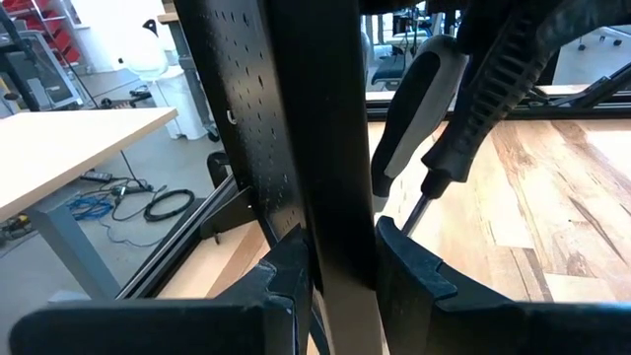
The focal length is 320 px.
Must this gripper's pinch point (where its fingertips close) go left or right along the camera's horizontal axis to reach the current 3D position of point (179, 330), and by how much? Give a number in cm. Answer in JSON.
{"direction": "left", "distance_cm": 2.6}

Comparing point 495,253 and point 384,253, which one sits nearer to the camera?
point 384,253

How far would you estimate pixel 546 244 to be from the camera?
0.986ft

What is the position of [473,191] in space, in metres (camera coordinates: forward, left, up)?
(0.378, -0.185, -0.014)

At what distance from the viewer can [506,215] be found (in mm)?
338

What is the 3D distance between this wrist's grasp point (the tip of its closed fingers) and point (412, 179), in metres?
0.33

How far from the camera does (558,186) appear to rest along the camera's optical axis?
1.206ft

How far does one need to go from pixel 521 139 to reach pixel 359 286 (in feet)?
1.56

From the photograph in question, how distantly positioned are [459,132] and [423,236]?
0.22 meters

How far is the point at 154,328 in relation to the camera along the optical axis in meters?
0.04

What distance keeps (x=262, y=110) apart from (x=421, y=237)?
0.881 ft

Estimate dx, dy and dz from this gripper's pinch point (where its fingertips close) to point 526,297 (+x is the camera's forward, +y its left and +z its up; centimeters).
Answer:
(14.9, -16.1, -7.7)

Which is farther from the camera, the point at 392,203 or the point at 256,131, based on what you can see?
the point at 392,203

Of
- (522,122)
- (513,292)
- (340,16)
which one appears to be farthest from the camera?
(522,122)

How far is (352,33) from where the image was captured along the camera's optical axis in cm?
6.2

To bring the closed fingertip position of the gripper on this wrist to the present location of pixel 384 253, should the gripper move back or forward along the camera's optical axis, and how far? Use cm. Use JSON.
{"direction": "back", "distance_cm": 2.3}

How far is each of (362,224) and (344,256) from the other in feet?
0.04

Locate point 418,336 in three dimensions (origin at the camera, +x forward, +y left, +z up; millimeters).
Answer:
(66, -21, -33)

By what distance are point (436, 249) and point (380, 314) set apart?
241 mm

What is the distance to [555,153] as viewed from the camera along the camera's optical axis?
0.42 meters

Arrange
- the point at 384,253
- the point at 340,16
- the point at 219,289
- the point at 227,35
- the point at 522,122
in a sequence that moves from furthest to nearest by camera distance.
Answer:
the point at 522,122
the point at 219,289
the point at 227,35
the point at 384,253
the point at 340,16

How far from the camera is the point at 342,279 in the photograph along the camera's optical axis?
0.09 m

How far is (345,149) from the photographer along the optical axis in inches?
2.88

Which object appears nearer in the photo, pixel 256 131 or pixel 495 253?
pixel 256 131

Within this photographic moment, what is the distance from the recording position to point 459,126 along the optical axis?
0.13m

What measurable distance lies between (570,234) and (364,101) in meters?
0.34

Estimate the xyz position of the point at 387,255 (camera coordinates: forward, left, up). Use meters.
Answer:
(0.084, -0.018, -0.020)
